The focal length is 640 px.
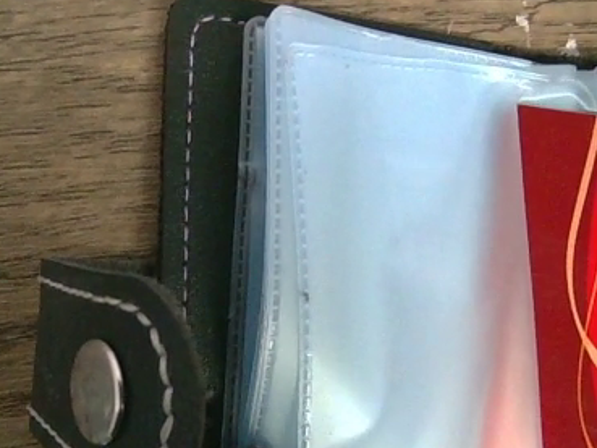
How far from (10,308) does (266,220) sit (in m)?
0.040

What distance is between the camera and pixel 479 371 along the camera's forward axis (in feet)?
0.356

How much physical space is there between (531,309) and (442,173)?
0.092 ft

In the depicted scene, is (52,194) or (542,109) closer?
(52,194)

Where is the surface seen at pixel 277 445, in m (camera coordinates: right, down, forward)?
(-0.003, 0.034, 0.095)

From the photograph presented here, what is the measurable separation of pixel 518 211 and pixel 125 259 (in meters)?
0.067

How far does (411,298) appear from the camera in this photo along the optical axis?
4.17 inches

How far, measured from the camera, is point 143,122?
0.097 metres

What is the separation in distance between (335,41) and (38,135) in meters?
0.049

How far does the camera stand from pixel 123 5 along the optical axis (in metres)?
0.097

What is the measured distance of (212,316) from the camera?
96 millimetres

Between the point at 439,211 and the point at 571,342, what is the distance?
0.032 metres

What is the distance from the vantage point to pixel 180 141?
0.097 meters

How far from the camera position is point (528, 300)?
112 mm

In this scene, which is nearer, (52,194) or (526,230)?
(52,194)

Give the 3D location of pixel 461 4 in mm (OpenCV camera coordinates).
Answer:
(29, -40, 120)

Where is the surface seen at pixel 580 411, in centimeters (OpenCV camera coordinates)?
(4.8, 3.2, 11.1)

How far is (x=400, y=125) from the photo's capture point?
108mm

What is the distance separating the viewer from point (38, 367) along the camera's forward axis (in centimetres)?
8.7

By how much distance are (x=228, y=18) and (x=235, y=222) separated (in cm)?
3.2
